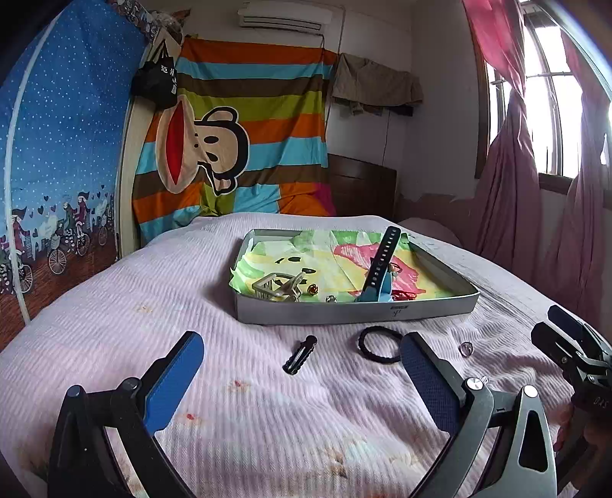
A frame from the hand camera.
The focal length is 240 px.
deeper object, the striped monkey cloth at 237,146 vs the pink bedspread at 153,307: The striped monkey cloth.
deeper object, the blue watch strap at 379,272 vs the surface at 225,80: The surface at 225,80.
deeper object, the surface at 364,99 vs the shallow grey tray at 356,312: The surface at 364,99.
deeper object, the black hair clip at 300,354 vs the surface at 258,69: The surface at 258,69.
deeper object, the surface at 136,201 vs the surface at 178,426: The surface at 136,201.
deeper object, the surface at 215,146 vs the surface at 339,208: The surface at 339,208.
